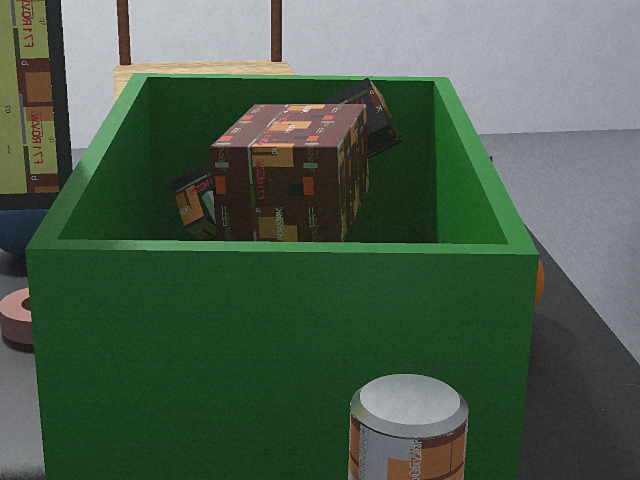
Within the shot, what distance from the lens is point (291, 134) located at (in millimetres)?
720

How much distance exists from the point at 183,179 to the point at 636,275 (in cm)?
206.4

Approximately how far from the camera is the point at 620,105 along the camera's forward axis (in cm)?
391.2

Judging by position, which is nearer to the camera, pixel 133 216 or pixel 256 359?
pixel 256 359

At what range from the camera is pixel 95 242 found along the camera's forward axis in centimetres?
56.3

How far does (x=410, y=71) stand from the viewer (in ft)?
12.227

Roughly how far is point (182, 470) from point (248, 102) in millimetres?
384

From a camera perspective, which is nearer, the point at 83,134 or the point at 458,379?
the point at 458,379

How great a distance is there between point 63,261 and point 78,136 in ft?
10.311

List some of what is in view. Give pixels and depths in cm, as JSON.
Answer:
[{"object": "box", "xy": [291, 173], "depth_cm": 69.7}]

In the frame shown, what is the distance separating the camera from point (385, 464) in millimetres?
479

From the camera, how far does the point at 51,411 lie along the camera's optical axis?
1.932ft

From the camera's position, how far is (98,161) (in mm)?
687

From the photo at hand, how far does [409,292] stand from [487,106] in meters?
3.338

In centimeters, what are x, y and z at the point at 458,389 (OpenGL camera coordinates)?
(7.4, -8.0, -58.7)

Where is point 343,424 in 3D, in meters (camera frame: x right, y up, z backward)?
(0.013, -0.100, -0.594)

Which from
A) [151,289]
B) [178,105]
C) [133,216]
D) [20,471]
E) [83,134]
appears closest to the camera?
[151,289]

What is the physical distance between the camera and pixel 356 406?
49.0 centimetres
